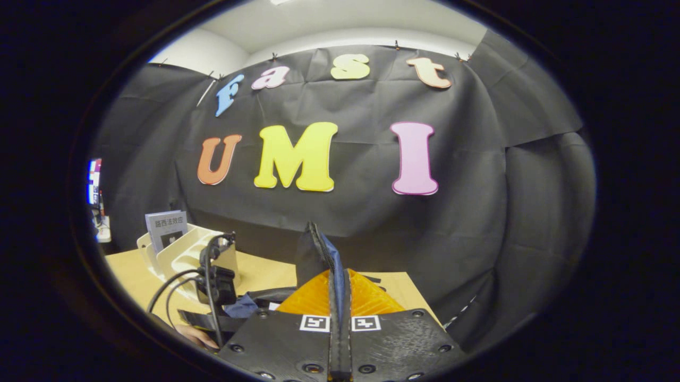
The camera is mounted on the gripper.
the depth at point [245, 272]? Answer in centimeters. 55.9 cm
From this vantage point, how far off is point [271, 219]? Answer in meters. 0.655 m
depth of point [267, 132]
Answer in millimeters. 659 mm
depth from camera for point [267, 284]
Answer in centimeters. 51.2 cm
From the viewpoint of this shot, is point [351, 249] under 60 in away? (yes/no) yes
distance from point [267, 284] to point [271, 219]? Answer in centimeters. 28.5 cm
